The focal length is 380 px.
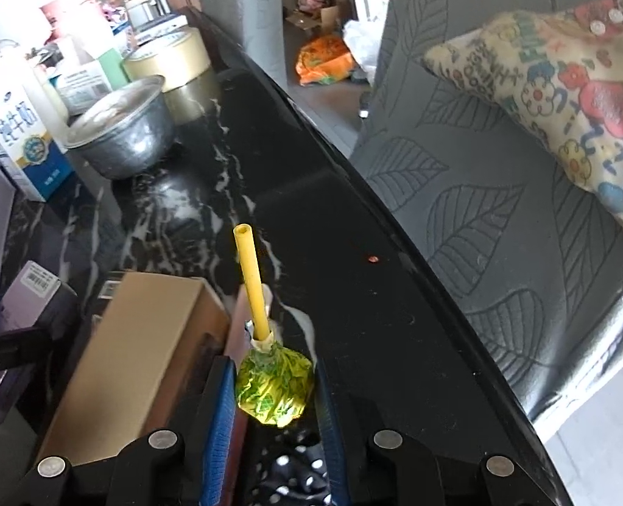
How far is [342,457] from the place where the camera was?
0.073 m

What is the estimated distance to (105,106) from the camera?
28.1 centimetres

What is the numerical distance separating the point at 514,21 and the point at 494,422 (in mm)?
226

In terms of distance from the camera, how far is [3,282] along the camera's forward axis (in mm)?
233

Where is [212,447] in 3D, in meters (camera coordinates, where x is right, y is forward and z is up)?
(-0.021, 0.073, -0.044)

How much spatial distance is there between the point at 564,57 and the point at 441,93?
0.619ft

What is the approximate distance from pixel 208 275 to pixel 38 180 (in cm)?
23.1

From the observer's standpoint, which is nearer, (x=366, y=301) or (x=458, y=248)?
(x=366, y=301)

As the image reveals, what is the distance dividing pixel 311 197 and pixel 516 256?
181mm

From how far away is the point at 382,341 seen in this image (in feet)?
0.515

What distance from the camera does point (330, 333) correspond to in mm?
163

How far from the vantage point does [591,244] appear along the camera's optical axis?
214mm

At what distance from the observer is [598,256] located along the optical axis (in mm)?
209

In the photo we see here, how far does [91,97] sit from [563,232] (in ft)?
1.734

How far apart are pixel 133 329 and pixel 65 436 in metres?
0.053

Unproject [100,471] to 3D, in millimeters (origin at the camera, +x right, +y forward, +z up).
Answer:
(-44, 61, -47)

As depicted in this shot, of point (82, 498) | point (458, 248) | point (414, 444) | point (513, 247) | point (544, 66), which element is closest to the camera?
point (82, 498)

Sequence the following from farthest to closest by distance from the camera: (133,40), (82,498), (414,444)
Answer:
1. (133,40)
2. (414,444)
3. (82,498)

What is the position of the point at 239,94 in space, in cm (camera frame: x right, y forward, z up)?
(-6.6, 33.4, 15.3)

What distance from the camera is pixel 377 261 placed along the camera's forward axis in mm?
184

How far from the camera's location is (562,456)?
0.633 m

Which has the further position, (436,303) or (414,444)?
(436,303)
